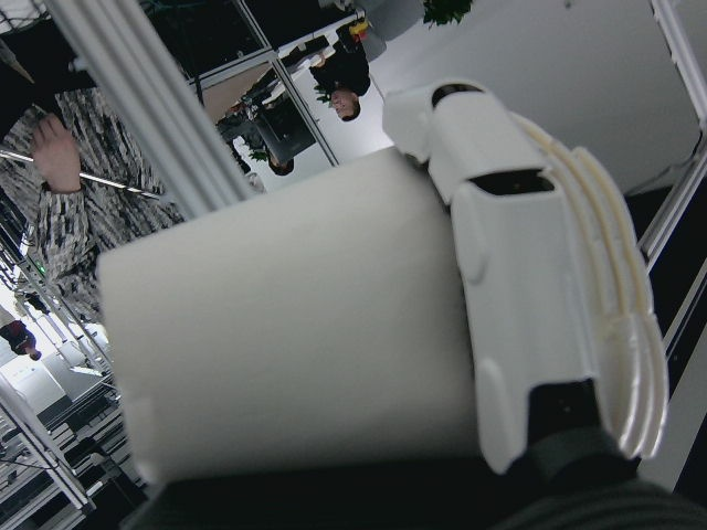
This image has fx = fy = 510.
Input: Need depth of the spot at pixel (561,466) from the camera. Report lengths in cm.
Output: 7.4 cm
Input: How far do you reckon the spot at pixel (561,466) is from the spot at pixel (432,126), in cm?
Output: 6.2 cm
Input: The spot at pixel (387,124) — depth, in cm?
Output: 11.3 cm
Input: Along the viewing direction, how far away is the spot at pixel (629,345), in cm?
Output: 10.0 cm
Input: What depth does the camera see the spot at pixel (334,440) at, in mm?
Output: 100 mm
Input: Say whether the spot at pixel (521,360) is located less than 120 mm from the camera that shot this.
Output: Yes
